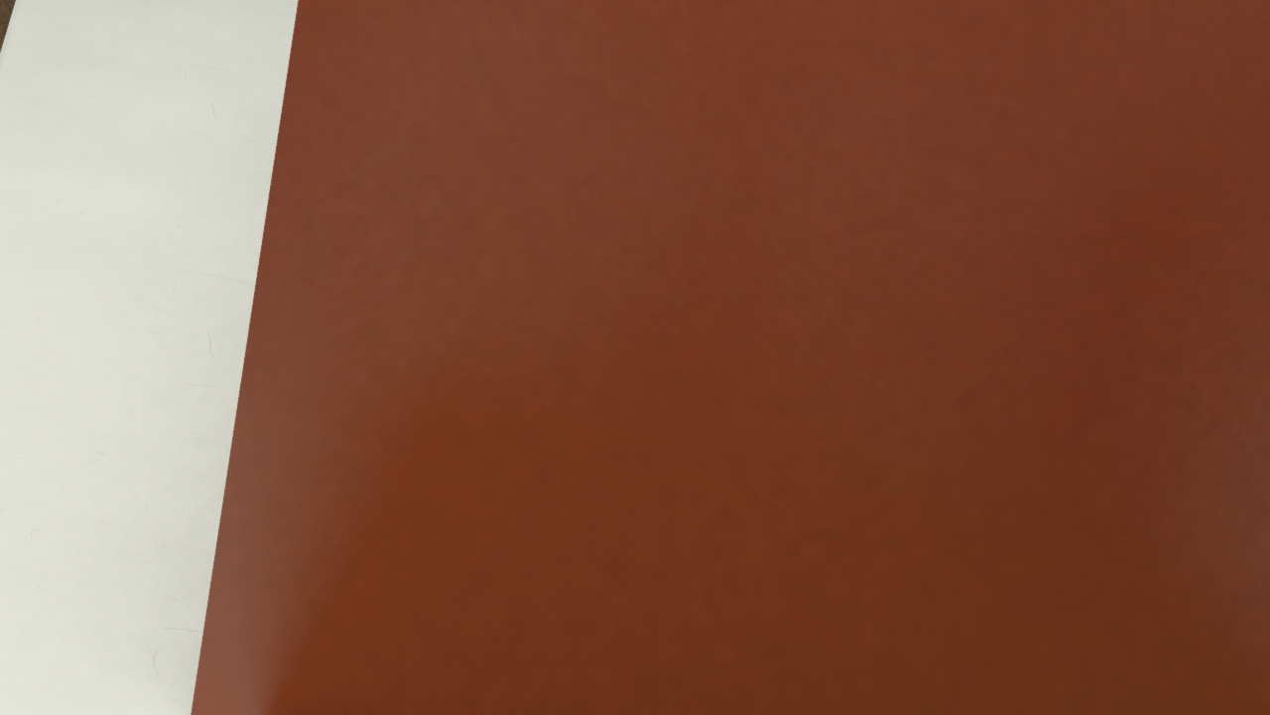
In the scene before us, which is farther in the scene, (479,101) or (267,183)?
(267,183)

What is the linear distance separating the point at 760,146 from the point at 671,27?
2.7 centimetres

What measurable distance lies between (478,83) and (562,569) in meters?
0.101

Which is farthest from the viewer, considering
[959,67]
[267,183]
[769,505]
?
[267,183]

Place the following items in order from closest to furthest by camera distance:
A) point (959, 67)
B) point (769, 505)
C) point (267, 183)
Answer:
point (959, 67) < point (769, 505) < point (267, 183)

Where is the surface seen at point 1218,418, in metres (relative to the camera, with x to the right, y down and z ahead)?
(0.112, 0.012, 0.390)

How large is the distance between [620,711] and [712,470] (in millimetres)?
59

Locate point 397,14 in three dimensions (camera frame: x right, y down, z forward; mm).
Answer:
(-42, -60, 358)

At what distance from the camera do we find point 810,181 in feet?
1.216

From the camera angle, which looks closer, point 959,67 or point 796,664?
point 959,67

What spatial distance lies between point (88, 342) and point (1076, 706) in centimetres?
29.0

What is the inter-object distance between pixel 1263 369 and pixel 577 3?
0.481 ft

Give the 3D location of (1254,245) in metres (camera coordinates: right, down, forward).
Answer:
(0.114, -0.020, 0.375)

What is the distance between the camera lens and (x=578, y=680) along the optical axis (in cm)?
41.8

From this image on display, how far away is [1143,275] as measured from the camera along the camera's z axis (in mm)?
378

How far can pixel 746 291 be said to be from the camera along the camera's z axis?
0.380 metres

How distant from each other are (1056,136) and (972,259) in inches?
1.08

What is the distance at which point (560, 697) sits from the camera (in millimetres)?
419

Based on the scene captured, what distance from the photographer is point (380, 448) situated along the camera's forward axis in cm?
39.5

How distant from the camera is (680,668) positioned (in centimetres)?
41.6

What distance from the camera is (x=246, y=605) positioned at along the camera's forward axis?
1.347 feet

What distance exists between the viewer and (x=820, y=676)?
0.416m
